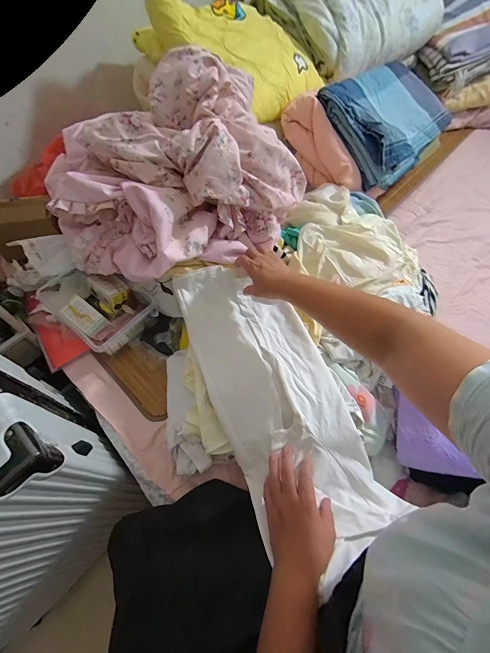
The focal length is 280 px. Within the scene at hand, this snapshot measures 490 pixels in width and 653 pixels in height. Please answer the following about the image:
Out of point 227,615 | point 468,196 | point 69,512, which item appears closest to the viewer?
point 227,615

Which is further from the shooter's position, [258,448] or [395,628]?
[258,448]

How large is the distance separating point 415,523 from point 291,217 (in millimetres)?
682

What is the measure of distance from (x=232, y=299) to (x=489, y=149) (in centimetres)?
122.0

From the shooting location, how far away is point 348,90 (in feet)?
2.38

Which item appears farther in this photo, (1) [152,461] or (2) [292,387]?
(1) [152,461]

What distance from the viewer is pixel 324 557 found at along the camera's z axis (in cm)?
35.4

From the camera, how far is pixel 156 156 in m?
0.49

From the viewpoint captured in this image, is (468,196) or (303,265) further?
(468,196)

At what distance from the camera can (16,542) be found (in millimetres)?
396

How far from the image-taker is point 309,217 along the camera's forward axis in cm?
73.3

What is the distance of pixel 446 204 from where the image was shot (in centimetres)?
90.9

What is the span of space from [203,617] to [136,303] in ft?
1.84

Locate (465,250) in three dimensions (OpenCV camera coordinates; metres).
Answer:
(0.642, -0.220, 0.826)

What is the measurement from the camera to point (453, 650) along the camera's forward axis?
0.18 m

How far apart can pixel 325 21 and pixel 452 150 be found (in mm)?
630

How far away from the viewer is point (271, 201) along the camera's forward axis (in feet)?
1.78

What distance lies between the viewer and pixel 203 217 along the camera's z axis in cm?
54.0

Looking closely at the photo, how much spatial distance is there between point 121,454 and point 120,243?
42.5cm

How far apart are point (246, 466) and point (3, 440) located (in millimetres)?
339

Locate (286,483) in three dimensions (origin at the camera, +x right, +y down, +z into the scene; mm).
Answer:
(61, 229, 415)

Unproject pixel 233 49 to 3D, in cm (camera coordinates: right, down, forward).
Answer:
(-2.8, -66.0, 67.8)

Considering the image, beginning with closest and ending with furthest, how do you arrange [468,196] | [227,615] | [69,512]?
[227,615] → [69,512] → [468,196]
